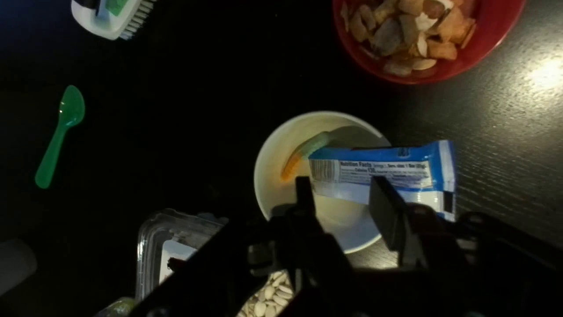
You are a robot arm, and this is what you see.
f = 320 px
distance from the surface at [5, 44] to the surface at [263, 178] is roughly 38.3 cm
The distance from the camera to the surface at [297, 213] is 12.8 cm.
distance from the surface at [307, 145] to the surface at [29, 70] is roughly 36.2 cm
A straight line from the surface at [406, 234] to the surface at [449, 208] would be 7.6 cm long.
In the comparison between the surface at [449, 208] and the surface at [5, 44], the closer to the camera is the surface at [449, 208].
The surface at [406, 234] lies at roughly 13.0 cm from the camera.
Seen from the camera, of the surface at [263, 178] and the surface at [29, 70] the further one is the surface at [29, 70].
From the viewpoint of this photo, the surface at [307, 145] is 27.7 cm away.
